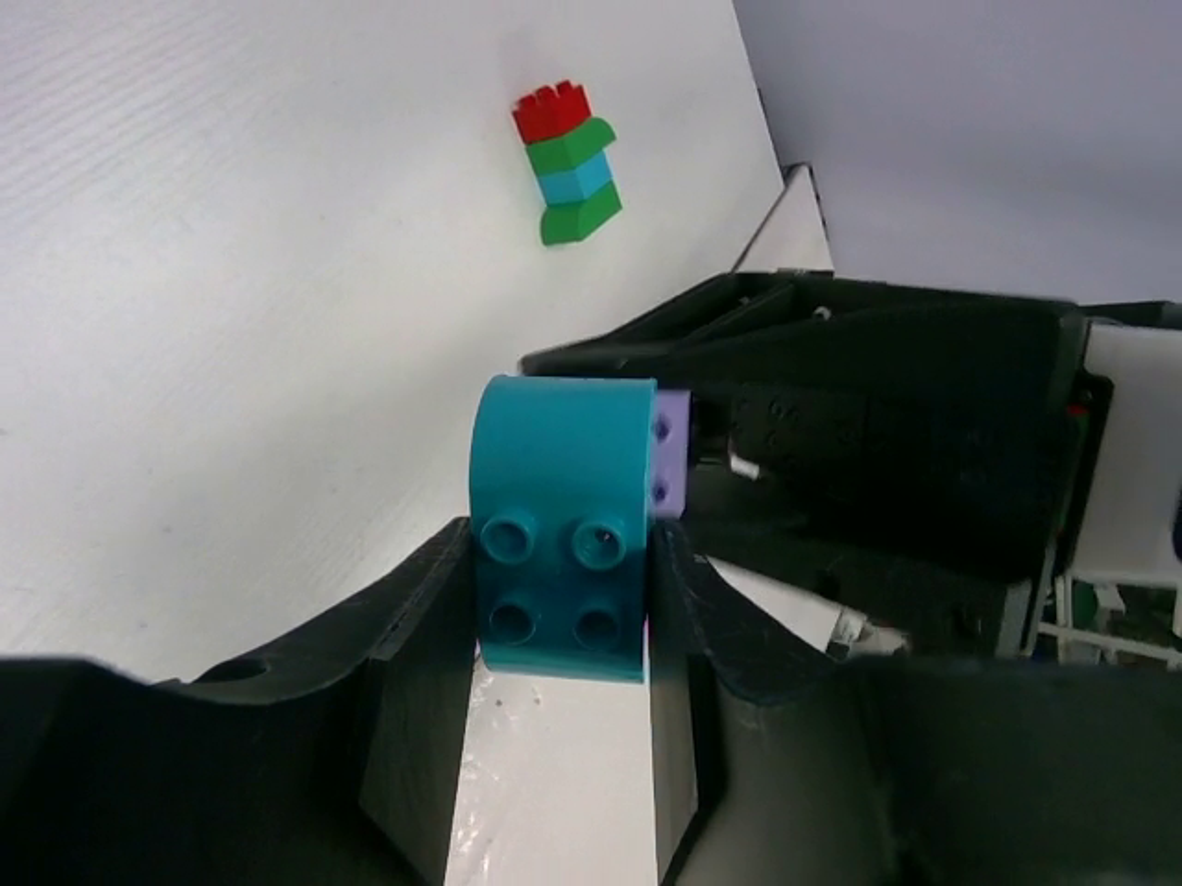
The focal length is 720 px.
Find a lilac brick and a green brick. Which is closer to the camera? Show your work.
Lilac brick: pixel (671, 425), depth ≈ 17.8 cm
Green brick: pixel (556, 155), depth ≈ 41.8 cm
Depths: 17.8 < 41.8
Closer: lilac brick
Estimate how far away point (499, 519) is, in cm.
12.3
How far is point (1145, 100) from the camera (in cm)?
54.8
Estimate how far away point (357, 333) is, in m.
0.354
